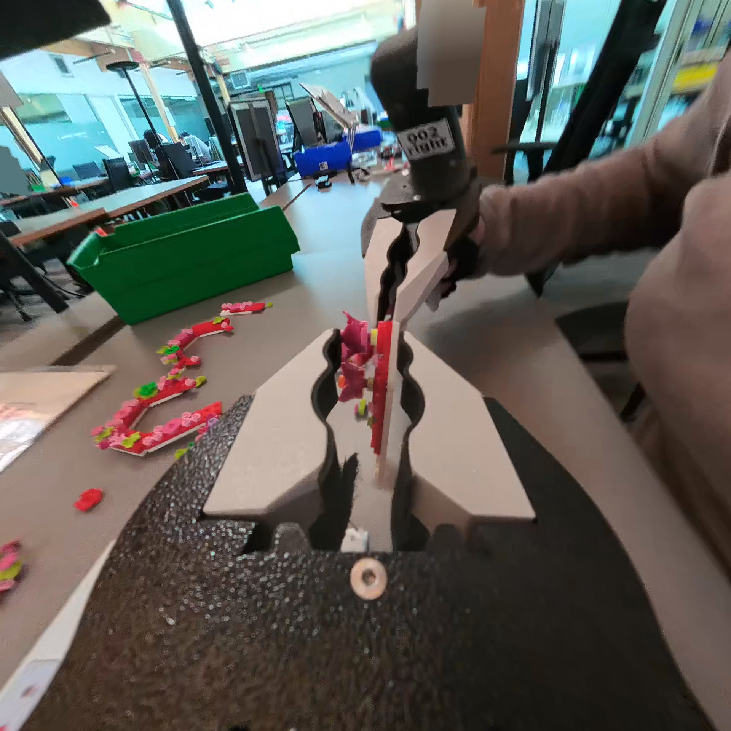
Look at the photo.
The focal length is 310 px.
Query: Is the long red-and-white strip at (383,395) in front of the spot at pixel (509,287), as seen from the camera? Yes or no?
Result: Yes.
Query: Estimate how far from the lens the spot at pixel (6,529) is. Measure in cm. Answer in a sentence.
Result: The camera is separated from the spot at pixel (6,529) by 22.2 cm.
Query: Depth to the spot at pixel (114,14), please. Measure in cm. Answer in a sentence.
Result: Measured from the camera, the spot at pixel (114,14) is 443.4 cm away.
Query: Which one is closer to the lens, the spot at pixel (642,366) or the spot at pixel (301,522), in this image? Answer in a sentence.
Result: Of the two, the spot at pixel (642,366) and the spot at pixel (301,522), the one nearest the camera is the spot at pixel (301,522).
